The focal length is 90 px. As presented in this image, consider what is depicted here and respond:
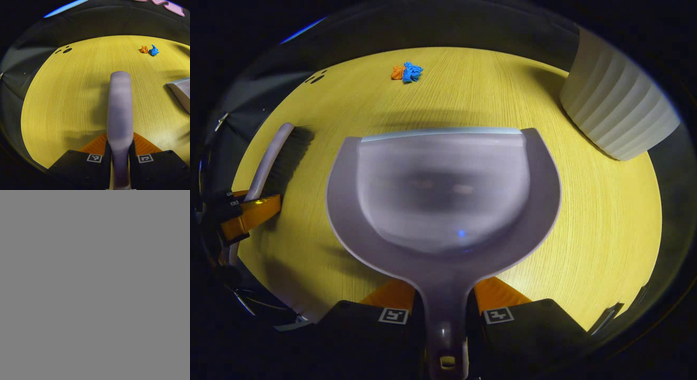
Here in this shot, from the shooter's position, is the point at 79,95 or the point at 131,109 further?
the point at 79,95

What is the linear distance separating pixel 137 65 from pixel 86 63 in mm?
160

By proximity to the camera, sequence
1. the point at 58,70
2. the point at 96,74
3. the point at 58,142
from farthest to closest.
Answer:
the point at 58,70 > the point at 96,74 > the point at 58,142

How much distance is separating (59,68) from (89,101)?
213 mm

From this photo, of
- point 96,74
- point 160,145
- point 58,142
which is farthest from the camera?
point 96,74

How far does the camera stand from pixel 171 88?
136 millimetres

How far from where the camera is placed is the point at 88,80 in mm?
217

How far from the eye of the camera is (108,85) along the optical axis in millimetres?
193

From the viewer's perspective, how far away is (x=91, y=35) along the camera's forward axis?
15.15 inches

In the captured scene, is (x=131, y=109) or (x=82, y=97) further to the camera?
(x=82, y=97)

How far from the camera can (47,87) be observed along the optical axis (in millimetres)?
255

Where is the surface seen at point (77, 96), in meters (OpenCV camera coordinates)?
(-0.043, 0.004, 0.200)

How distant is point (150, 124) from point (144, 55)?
0.829 ft

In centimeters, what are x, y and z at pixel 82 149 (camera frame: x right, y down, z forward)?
(-2.2, 7.7, 8.7)

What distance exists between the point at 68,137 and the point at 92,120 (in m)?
0.069

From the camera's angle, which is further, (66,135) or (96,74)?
(96,74)

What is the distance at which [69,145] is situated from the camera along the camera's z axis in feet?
0.471

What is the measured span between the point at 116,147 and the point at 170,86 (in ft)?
0.623

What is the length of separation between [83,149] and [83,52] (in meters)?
0.360

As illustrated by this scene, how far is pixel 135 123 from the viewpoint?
13.3 centimetres

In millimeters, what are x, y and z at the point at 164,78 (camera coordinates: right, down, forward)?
(177, -52, 160)

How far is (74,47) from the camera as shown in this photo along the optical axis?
37.6cm

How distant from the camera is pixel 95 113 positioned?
16.6 cm
